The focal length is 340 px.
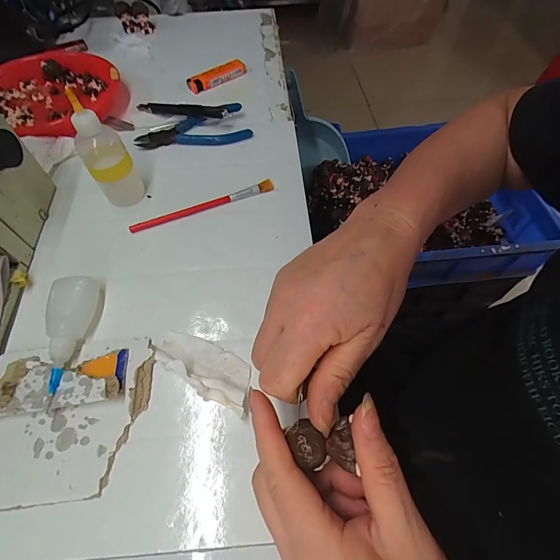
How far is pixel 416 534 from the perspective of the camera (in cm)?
15.7

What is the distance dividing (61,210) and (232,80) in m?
0.271

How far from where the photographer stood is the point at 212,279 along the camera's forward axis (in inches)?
11.79

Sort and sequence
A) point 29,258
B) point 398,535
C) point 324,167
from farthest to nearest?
point 324,167
point 29,258
point 398,535

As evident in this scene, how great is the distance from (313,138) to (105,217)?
60.9 centimetres

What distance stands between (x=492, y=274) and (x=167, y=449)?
739 mm

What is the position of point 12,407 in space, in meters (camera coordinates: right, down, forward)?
(-0.186, 0.089, 0.238)

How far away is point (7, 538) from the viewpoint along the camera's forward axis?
0.684 ft

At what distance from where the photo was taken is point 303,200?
0.342 metres

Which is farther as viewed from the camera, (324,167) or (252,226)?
(324,167)

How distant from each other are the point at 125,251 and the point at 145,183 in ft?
0.267

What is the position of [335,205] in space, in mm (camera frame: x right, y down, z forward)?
(121, -164, 754)

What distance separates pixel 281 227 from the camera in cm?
32.8

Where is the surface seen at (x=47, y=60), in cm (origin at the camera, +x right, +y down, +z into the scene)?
(-29.7, -28.1, 43.8)

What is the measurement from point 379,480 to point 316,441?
0.110 ft

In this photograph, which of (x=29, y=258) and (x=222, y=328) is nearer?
(x=222, y=328)

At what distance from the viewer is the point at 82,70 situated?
1.478 ft

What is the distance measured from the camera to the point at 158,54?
1.575 ft

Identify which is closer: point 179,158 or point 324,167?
point 179,158

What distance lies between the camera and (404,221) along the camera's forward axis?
8.37 inches

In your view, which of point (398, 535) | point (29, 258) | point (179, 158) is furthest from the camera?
point (179, 158)

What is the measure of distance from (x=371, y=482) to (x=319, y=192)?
2.209ft

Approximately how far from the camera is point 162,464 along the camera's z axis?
0.753 ft
